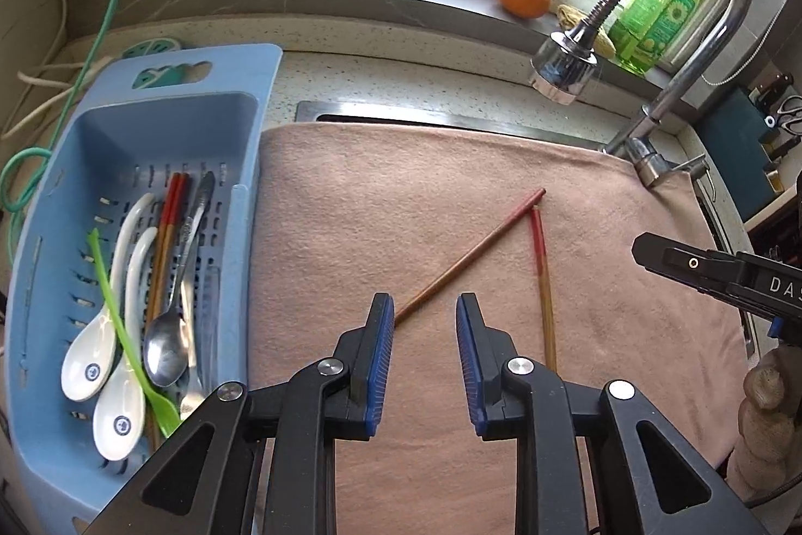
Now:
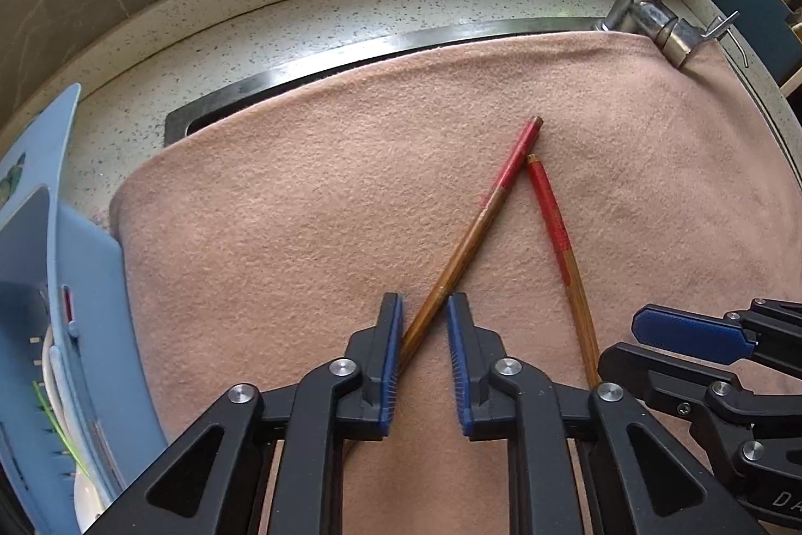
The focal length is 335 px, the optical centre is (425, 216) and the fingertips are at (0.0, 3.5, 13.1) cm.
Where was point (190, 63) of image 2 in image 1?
[321, 73]
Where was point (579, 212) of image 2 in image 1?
[554, 244]
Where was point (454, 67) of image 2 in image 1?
[504, 148]
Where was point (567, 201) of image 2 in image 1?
[549, 237]
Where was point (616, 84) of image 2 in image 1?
[596, 185]
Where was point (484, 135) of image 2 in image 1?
[511, 189]
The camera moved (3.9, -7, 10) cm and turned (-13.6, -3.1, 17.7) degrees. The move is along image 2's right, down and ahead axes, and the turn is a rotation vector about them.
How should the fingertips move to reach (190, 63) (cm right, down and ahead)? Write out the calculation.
Match in image 1: (321, 73)
Lens distortion: too large to triangulate
Estimated depth ≈ 20.5 cm
Right of the camera ≈ -19.4 cm
Down from the camera ≈ -12.7 cm
Offset = (right, down, depth) - fingertips = (-19.4, -12.7, 20.5) - (0.0, 3.5, 13.1) = (-19.4, -16.2, 7.4) cm
Would closing now pinch that exact spot? no
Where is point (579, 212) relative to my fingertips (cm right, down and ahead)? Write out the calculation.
Match in image 1: (554, 244)
Lens distortion: small
Without the rotation = (554, 244) rotated by (13.6, 3.1, -17.7) degrees = (568, 119)
Disparity in y = 119 - 212 = -93 px
Pixels from centre = 119 - 216 = -97 px
Depth = (focal length * move down - pixels from centre * move ahead) / disparity = (335 * (-7) - (-97) * 10) / (-93) = (-2345 - (-970)) / (-93) = -1375 / (-93) = 14.8 cm
Right of the camera ≈ 7.3 cm
Down from the camera ≈ -0.2 cm
Offset = (right, down, depth) - fingertips = (7.3, -0.2, 14.8) - (0.0, 3.5, 13.1) = (7.3, -3.7, 1.7) cm
Would closing now pinch that exact spot? no
